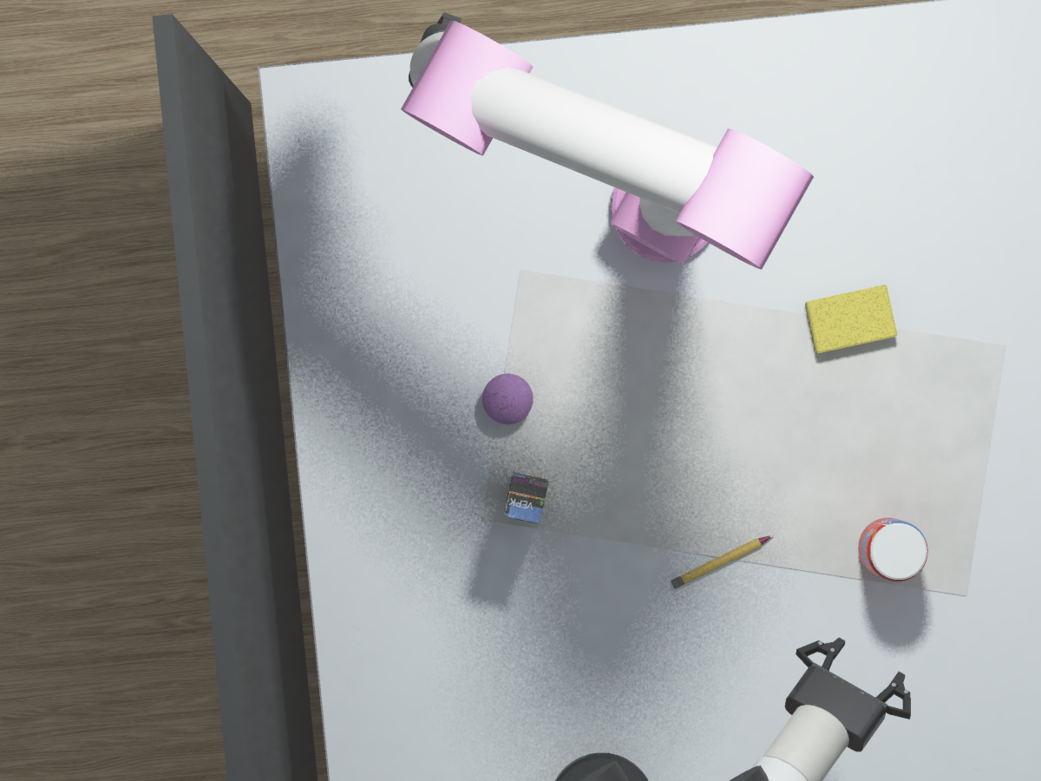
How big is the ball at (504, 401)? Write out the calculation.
Actual span ≈ 5.5 cm
Edge pixels: (489, 416), (525, 381)
Apparent span = sqrt((525 - 489)^2 + (416 - 381)^2) = 50 px
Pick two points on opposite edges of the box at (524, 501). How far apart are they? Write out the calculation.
Actual span ≈ 4.7 cm
Edge pixels: (521, 520), (530, 477)
Apparent span = sqrt((530 - 521)^2 + (520 - 477)^2) = 44 px
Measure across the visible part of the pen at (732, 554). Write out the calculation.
Actual span ≈ 12.5 cm
Edge pixels: (672, 584), (773, 535)
Apparent span = sqrt((773 - 672)^2 + (584 - 535)^2) = 112 px
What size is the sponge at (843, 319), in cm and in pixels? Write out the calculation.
Actual span ≈ 9.1 cm
Edge pixels: (810, 327), (891, 310)
Apparent span = sqrt((891 - 810)^2 + (327 - 310)^2) = 83 px
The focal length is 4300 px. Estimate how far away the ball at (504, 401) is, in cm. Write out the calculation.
Distance = focal length * actual span / apparent span = 4300 * 5.5 / 50 = 473.0 cm
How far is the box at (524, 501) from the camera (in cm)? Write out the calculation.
Distance = focal length * actual span / apparent span = 4300 * 4.7 / 44 = 459.3 cm
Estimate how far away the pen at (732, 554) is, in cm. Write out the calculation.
Distance = focal length * actual span / apparent span = 4300 * 12.5 / 112 = 479.9 cm
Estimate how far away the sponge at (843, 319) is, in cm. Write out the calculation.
Distance = focal length * actual span / apparent span = 4300 * 9.1 / 83 = 471.4 cm
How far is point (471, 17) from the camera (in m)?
5.433
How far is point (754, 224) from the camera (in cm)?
398.2
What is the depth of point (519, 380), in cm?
474.3
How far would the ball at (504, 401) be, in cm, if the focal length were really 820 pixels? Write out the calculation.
Distance = focal length * actual span / apparent span = 820 * 5.5 / 50 = 90.2 cm
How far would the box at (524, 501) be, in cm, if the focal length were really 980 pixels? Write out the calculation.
Distance = focal length * actual span / apparent span = 980 * 4.7 / 44 = 104.7 cm
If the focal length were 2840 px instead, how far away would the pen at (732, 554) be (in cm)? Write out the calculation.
Distance = focal length * actual span / apparent span = 2840 * 12.5 / 112 = 317.0 cm
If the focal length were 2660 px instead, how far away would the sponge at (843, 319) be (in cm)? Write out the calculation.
Distance = focal length * actual span / apparent span = 2660 * 9.1 / 83 = 291.6 cm
